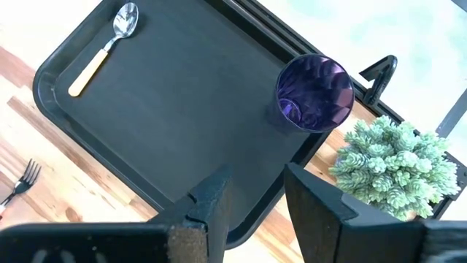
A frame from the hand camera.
If the image were rotated 180 degrees in its own plane, which side of the spoon seen at (125,20) would the plant seen at (392,170) be on, left or right? Answer: Left.
If a tool sweeps the plant seen at (392,170) rightward in the camera image, does the plant seen at (392,170) get closer to the spoon seen at (125,20)? Answer: No.
Taking the top-left corner as the origin, which would have the minimum y pixel coordinate, the spoon seen at (125,20) or the plant seen at (392,170)? Answer: The spoon.
